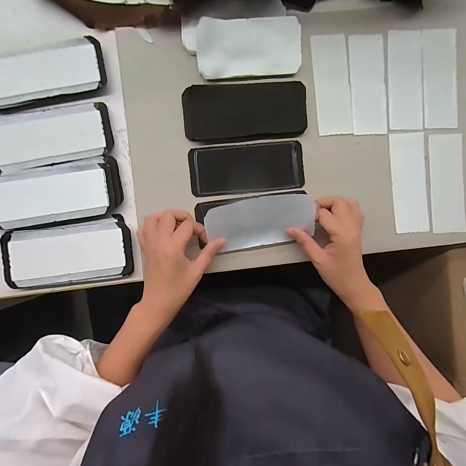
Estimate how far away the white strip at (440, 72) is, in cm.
35.6
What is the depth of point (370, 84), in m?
0.351
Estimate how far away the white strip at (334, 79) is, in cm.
35.2
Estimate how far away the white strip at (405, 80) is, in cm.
35.5
